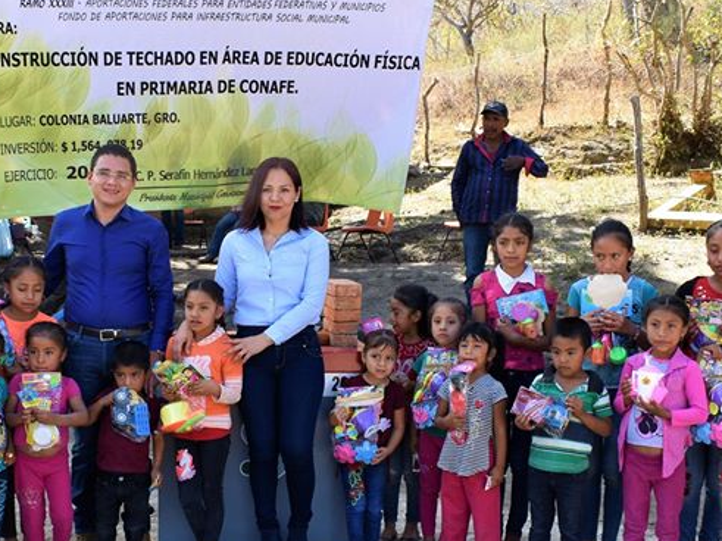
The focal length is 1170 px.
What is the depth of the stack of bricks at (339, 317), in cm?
602.7
